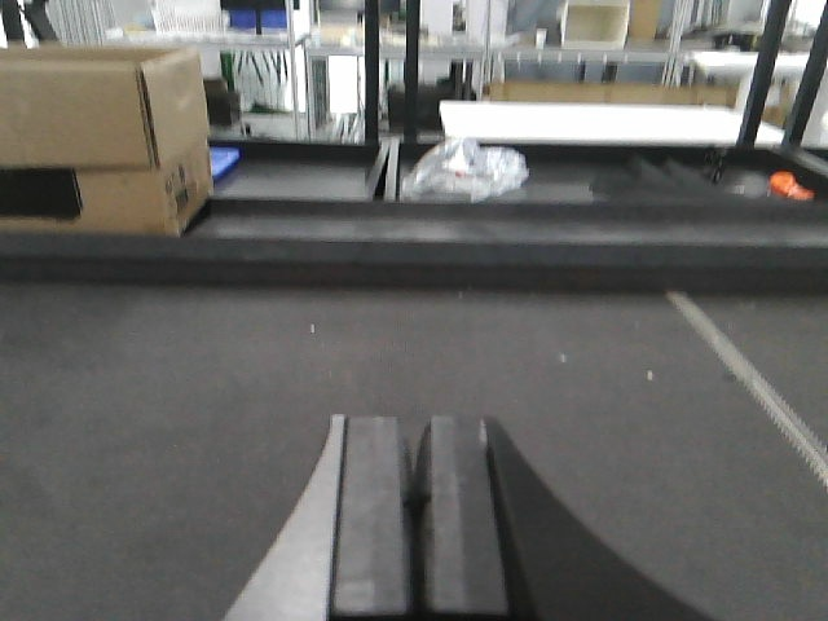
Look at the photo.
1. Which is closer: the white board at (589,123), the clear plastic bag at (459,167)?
It looks like the clear plastic bag is nearer.
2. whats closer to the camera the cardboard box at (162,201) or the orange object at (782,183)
Going with the cardboard box.
